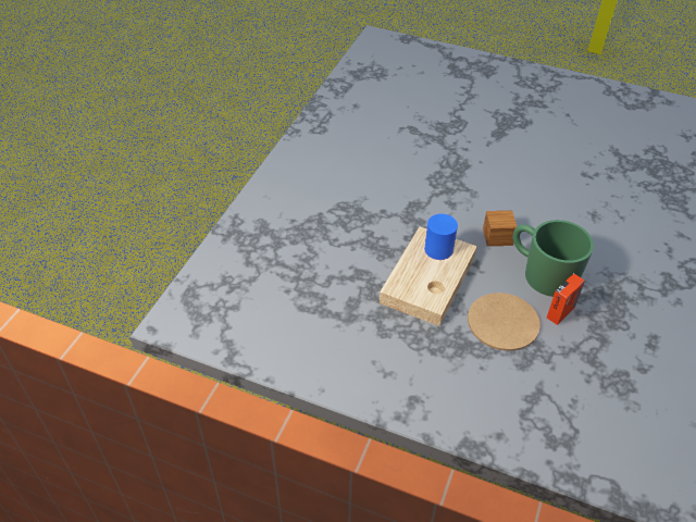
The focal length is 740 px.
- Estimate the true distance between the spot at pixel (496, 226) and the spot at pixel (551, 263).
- 11.7 cm.
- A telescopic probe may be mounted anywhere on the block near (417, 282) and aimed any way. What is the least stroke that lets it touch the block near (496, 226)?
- 3.1 cm.
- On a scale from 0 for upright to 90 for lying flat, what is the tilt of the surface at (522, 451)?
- 90 deg.
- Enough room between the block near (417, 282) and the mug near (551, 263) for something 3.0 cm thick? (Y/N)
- Y.
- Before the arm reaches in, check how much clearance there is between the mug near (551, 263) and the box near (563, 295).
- 0.5 cm.
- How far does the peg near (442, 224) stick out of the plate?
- 5.1 cm.
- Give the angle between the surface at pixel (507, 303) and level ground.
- 0 deg.
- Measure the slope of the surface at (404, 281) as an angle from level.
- 0 deg.
